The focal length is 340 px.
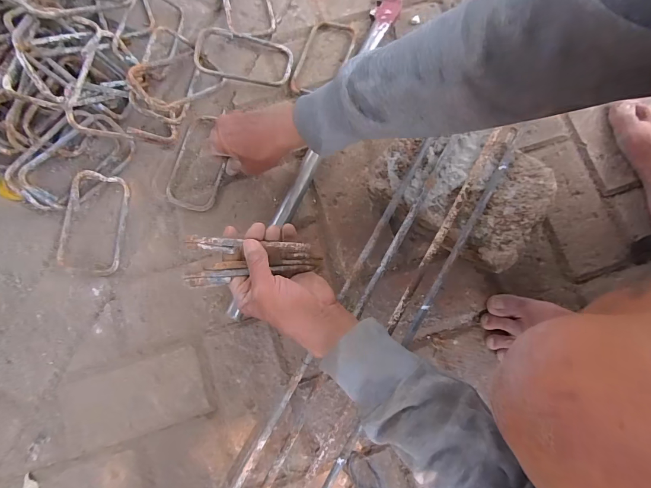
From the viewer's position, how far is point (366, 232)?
0.505 m

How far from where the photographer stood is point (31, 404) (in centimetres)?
45.8

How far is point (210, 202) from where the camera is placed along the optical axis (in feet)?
1.664

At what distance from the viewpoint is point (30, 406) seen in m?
0.457

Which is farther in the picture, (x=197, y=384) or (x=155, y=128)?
(x=155, y=128)

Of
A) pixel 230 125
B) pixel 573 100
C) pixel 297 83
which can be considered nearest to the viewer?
pixel 573 100

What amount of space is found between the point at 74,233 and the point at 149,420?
286 mm

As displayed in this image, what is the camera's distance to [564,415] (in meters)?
0.139

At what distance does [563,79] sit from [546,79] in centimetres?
1.0

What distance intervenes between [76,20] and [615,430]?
66.1 cm

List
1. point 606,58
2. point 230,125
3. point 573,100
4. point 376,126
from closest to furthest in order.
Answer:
1. point 606,58
2. point 573,100
3. point 376,126
4. point 230,125

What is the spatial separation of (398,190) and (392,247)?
0.076m

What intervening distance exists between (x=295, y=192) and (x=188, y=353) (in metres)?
0.269

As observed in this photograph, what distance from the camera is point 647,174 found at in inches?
19.25

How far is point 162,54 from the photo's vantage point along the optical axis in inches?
22.16

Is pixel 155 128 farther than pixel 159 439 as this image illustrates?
Yes

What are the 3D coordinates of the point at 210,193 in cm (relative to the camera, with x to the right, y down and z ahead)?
(-17.1, -7.5, 51.3)

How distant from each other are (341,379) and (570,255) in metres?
0.391

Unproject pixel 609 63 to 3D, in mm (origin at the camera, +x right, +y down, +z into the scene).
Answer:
(187, -119, 226)

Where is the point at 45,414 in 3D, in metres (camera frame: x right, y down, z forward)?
(-0.372, 0.226, 0.457)

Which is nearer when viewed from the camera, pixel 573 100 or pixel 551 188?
pixel 573 100

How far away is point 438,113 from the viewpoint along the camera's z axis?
32.2cm

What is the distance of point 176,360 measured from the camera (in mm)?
472
